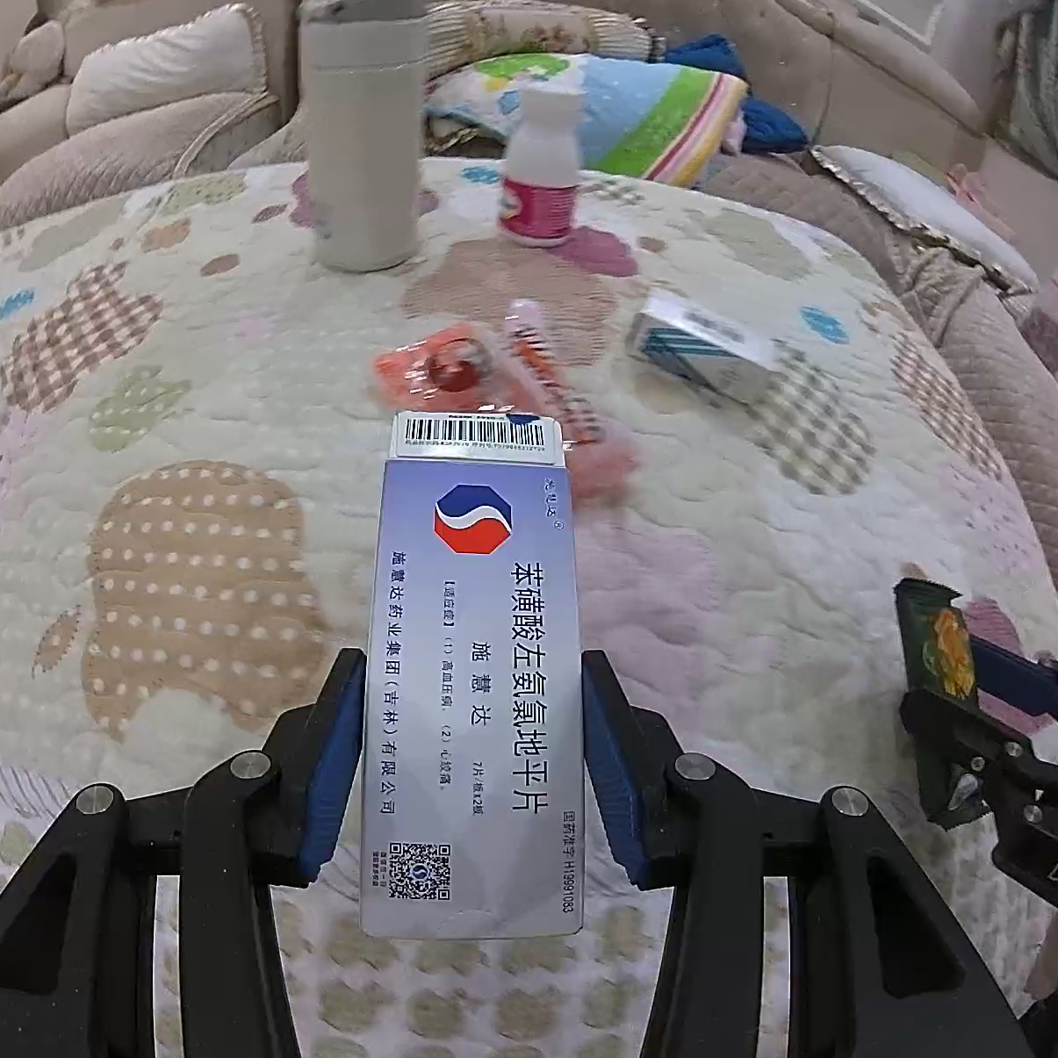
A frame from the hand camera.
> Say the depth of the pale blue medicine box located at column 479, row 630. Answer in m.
about 0.113m
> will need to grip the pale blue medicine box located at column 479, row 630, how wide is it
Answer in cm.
about 4.5cm
